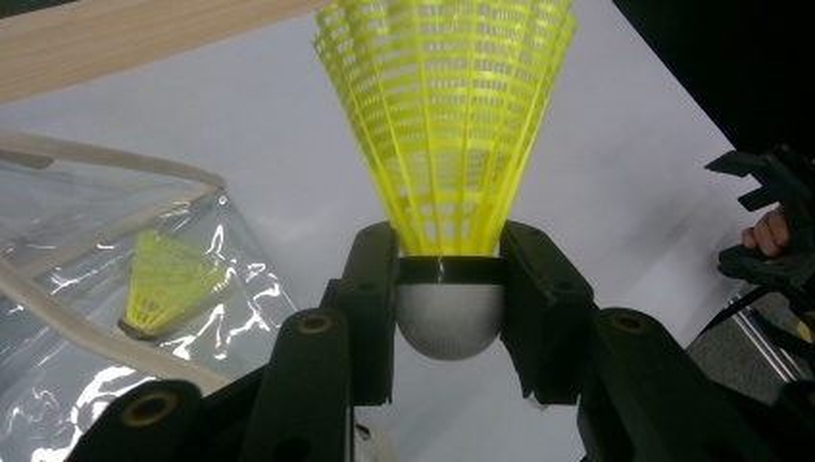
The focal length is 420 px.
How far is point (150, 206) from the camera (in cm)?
32.5
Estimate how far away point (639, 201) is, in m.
0.464
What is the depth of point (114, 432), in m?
0.052
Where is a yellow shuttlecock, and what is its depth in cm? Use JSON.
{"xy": [179, 280], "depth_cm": 29.2}
